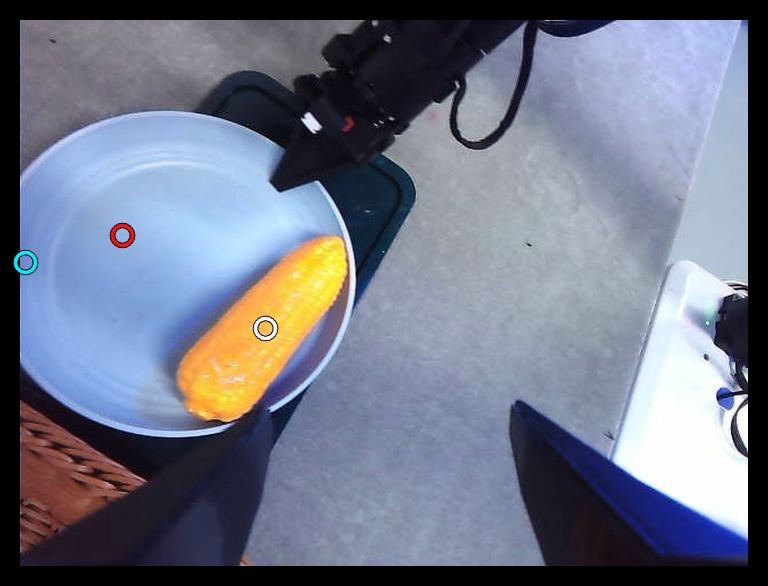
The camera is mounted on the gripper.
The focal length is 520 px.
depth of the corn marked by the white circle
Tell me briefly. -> Looks like 299 millimetres.
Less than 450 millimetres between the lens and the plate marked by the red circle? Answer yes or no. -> yes
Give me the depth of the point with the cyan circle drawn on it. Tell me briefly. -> The camera is 290 millimetres from the point with the cyan circle drawn on it.
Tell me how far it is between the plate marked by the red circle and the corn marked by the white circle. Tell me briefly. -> I'd say 114 millimetres.
